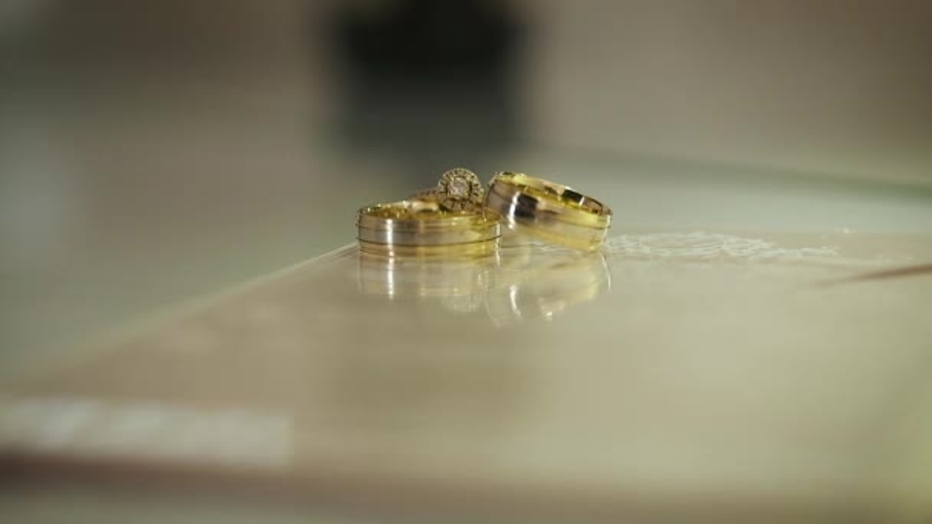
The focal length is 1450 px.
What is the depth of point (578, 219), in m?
0.210
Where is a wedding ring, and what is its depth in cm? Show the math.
Pixel: (426, 230)
Edge pixels: (357, 225), (500, 232)
Apparent span = sqrt((500 - 357)**2 + (232 - 225)**2) = 143 px
Physical span ~ 2.1 cm
Distance = focal length * physical span / apparent span = 1450 * 2.1 / 143 = 21.3 cm
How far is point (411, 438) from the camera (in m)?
0.133
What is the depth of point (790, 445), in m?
0.133
